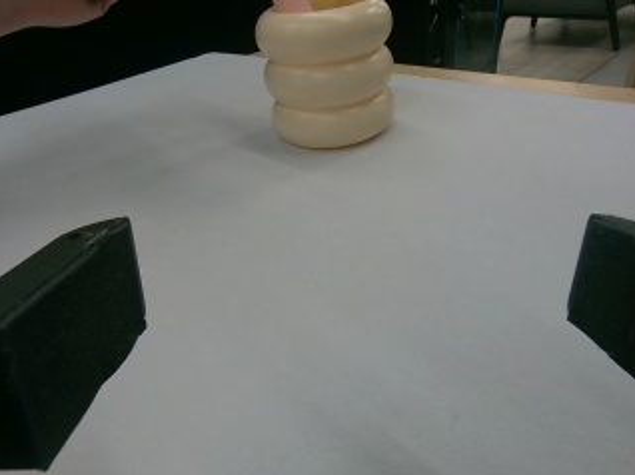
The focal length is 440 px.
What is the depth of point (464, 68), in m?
1.729
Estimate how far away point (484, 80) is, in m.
0.486
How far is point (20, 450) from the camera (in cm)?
6.0
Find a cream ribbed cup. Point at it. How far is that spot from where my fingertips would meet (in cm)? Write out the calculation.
Where the fingertips would meet: at (359, 264), depth: about 11.2 cm
Cream ribbed cup: at (332, 74), depth: about 31.0 cm
Ahead = object depth - fingertip depth = 31.0 - 11.2 = 19.8 cm
Right of the fingertips: about -0.3 cm
Down from the fingertips: about -12.4 cm
Total distance = sqrt(ahead^2 + right^2 + down^2) = sqrt(19.8^2 + (-0.3)^2 + (-12.4)^2) = 23.4 cm
